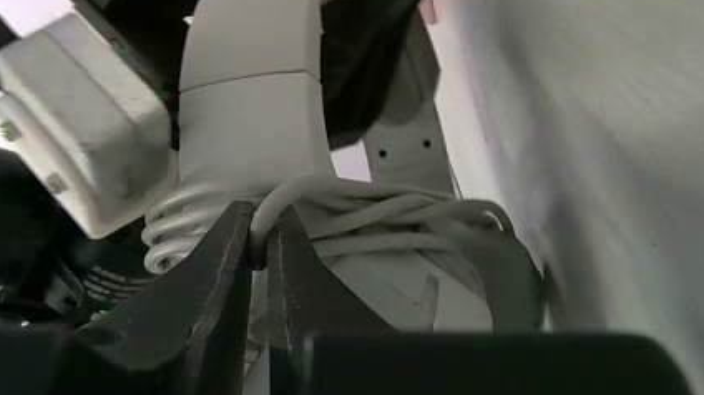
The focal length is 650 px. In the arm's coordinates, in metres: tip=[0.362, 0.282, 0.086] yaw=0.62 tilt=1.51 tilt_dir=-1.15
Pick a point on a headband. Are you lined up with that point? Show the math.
Headband: pixel (256, 57)
Spot straight below the gripper: (592, 149)
Error right in the image ≈ -0.014 m
Error up in the image ≈ -0.048 m, after correcting for the viewing angle (in raw pixels, the point is above the landing spot)
Image right, in the arm's axes = (cos(yaw), sin(yaw)) = (cos(0.62), sin(0.62)) = (0.814, 0.581)
Image up, in the arm's axes = (-sin(yaw), cos(yaw)) = (-0.581, 0.814)
Move = error right * image right + error up * image up = -0.014 * (0.814, 0.581) + (-0.048) * (-0.581, 0.814) = (0.016, -0.047) m
New position = tip + move = (0.362, 0.282) + (0.016, -0.047) = (0.378, 0.235) m
Length of the move = sqrt(0.016^2 + (-0.047)^2) = 0.050 m
Lined up (within 0.02 m)? 0.050 >= 0.02, so no
